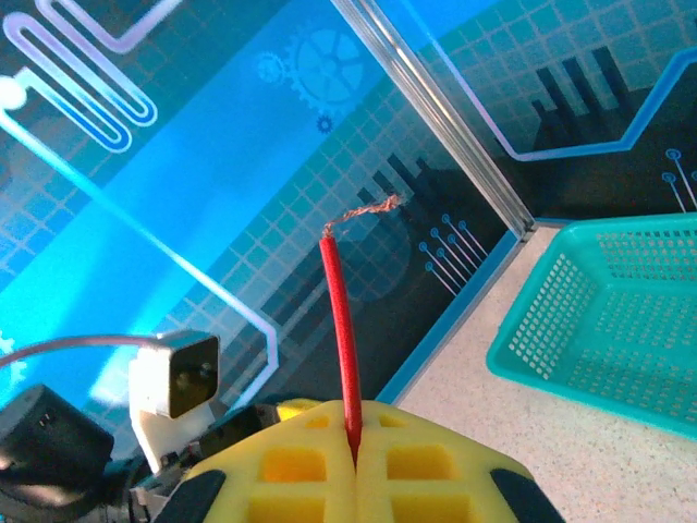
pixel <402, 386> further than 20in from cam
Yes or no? yes
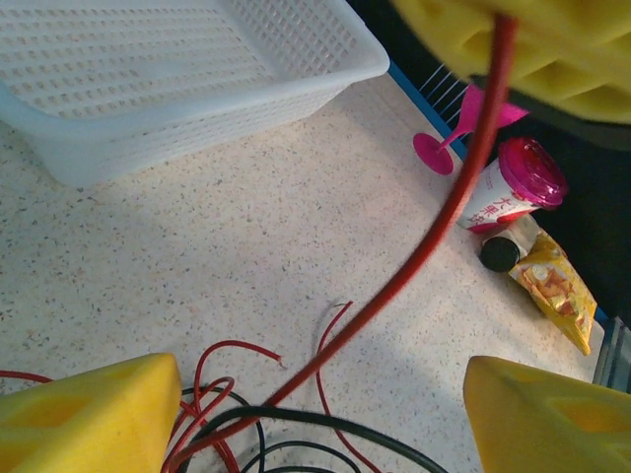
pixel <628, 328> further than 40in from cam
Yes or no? no
